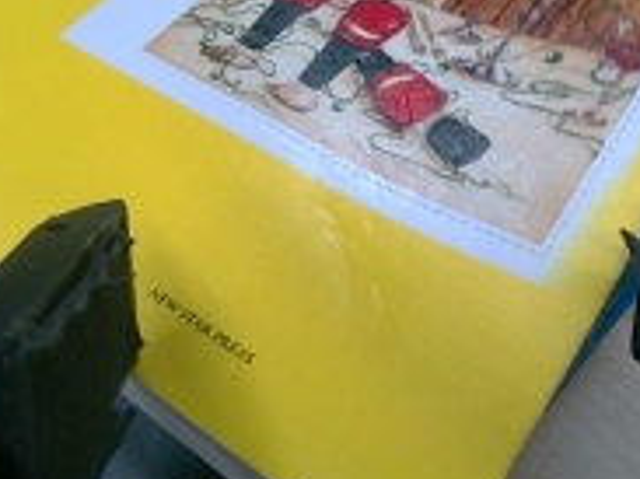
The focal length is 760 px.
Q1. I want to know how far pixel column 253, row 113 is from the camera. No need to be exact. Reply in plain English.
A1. Around 5 in.

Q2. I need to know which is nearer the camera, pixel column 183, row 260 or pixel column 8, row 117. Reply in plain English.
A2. Pixel column 183, row 260, I think.

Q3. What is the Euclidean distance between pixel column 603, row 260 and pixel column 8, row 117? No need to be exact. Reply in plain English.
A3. approx 4 in

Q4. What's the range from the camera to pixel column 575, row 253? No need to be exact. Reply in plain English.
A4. It's 4 in away.

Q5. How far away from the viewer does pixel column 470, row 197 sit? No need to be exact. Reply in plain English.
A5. Somewhere near 4 in.

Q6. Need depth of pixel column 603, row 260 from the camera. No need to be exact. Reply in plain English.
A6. Around 4 in.

